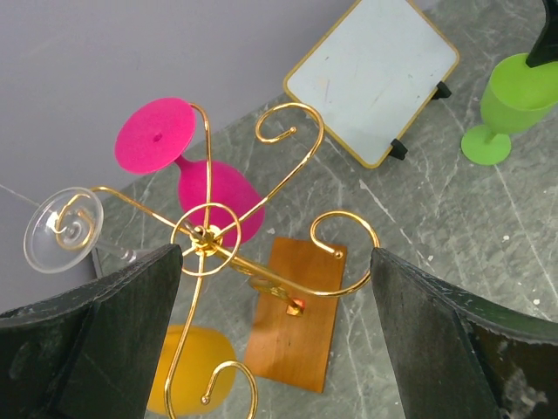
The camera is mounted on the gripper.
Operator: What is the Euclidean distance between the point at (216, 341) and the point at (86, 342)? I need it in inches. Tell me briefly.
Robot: Approximately 10.8 inches.
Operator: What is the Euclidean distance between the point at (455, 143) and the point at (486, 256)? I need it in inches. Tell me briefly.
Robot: Approximately 8.0 inches.
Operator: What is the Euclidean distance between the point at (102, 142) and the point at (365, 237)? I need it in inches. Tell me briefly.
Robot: Approximately 19.7 inches.
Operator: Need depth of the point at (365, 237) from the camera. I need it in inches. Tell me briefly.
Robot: About 21.8 inches.
